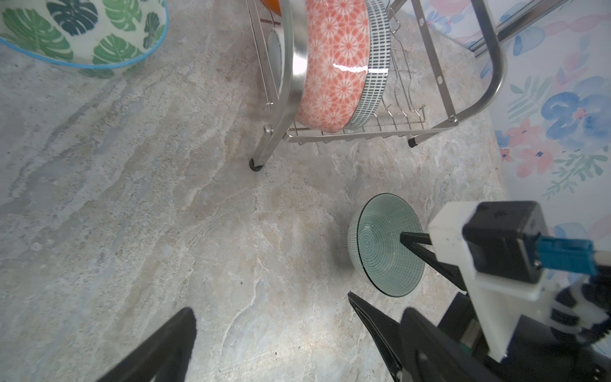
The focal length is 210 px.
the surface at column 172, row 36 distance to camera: 242 mm
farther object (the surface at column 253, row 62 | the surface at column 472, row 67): the surface at column 472, row 67
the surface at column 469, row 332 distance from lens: 146 mm
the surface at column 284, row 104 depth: 153 mm
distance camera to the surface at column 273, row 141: 192 mm
